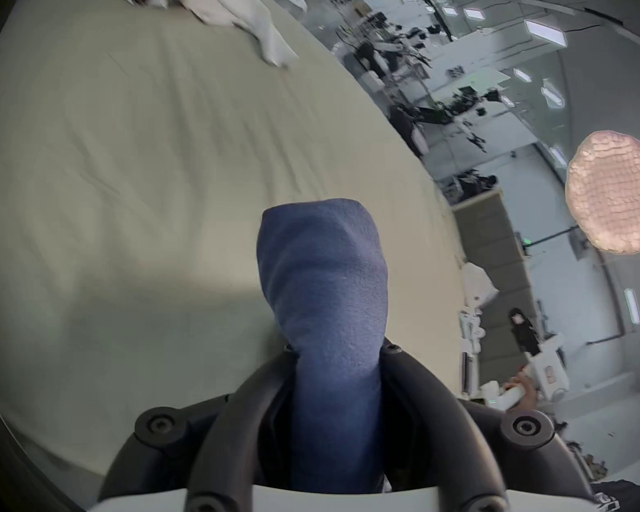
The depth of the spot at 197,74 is 0.205 m.
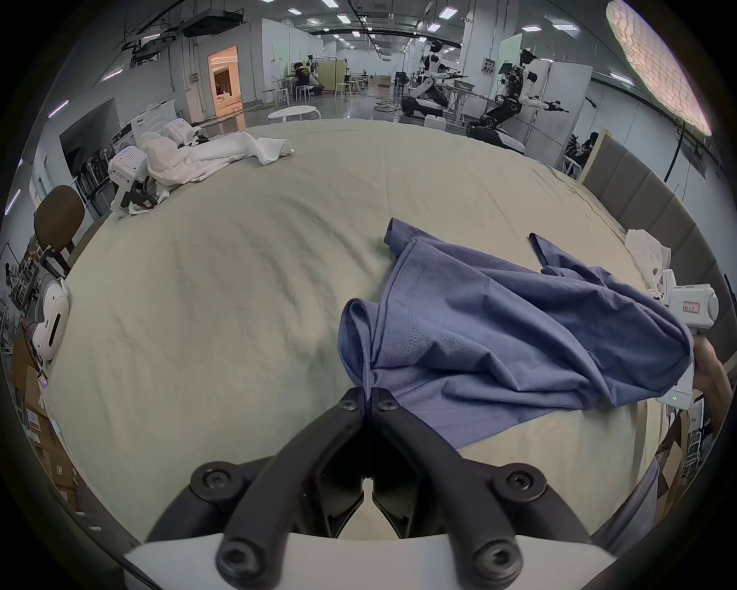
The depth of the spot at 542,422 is 0.141 m.
